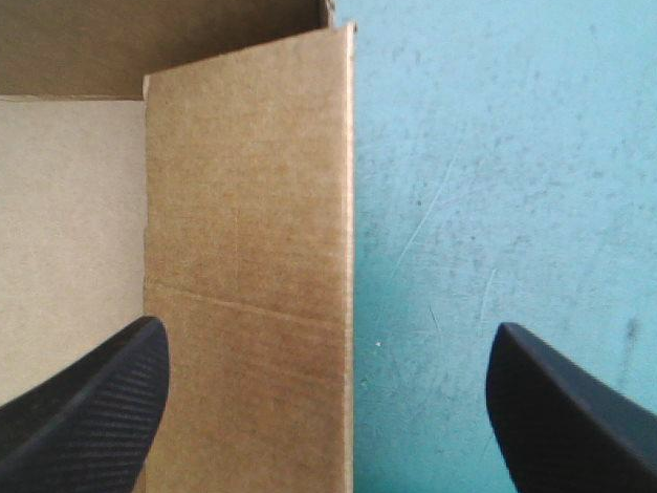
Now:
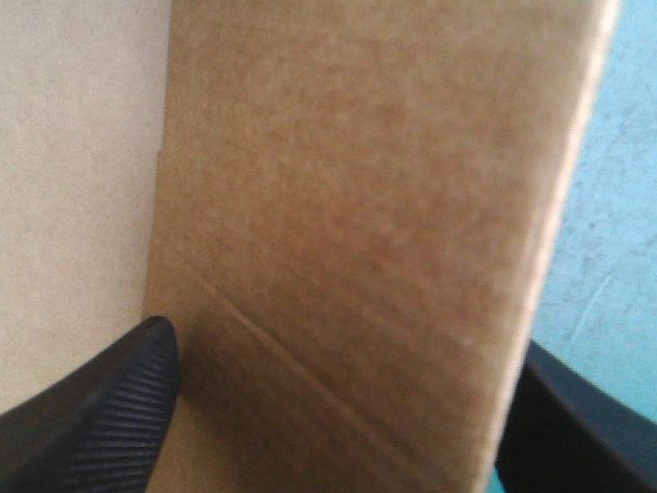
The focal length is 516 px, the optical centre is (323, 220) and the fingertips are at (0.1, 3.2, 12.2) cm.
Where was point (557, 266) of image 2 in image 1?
[458, 269]
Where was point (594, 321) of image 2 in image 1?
[493, 303]
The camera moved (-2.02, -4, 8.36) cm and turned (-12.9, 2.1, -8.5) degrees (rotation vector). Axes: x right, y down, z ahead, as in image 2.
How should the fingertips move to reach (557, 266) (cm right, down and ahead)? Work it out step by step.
In image 1: (458, 269)
Lens distortion: small
Corrected for the turn = (458, 269) rotated by (12.9, -2.1, 8.5) degrees = (438, 171)
Parallax in x = 438 - 557 = -119 px
Pixels from centre = 438 - 323 = 115 px
Depth = (focal length * move right - pixels from centre * move ahead) / parallax = (516 * (-2.02) - 115 * 8.36) / (-119) = (-1042.32 - 961.4) / (-119) = -2003.72 / (-119) = 16.8 cm
Right of the camera = (x - centre x) * depth / focal length = (557 - 323) * 16.8 / 516 = 7.6 cm
Down from the camera = (y - centre y) * depth / focal length = (266 - 220) * 16.8 / 516 = 1.5 cm
Offset = (right, down, depth) - fingertips = (7.6, 1.5, 16.8) - (0.1, 3.2, 12.2) = (7.5, -1.7, 4.6) cm
Between the fingers? no
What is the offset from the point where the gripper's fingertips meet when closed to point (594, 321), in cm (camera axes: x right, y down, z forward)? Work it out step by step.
In image 1: (493, 303)
Lens distortion: small
Corrected for the turn = (493, 303) rotated by (12.9, -2.1, 8.5) degrees = (465, 208)
Parallax in x = 465 - 594 = -129 px
Pixels from centre = 465 - 323 = 142 px
Depth = (focal length * move right - pixels from centre * move ahead) / parallax = (516 * (-2.02) - 142 * 8.36) / (-129) = (-1042.32 - 1187.12) / (-129) = -2229.44 / (-129) = 17.3 cm
Right of the camera = (x - centre x) * depth / focal length = (594 - 323) * 17.3 / 516 = 9.1 cm
Down from the camera = (y - centre y) * depth / focal length = (321 - 220) * 17.3 / 516 = 3.4 cm
Offset = (right, down, depth) - fingertips = (9.1, 3.4, 17.3) - (0.1, 3.2, 12.2) = (9.0, 0.2, 5.1) cm
Between the fingers? no
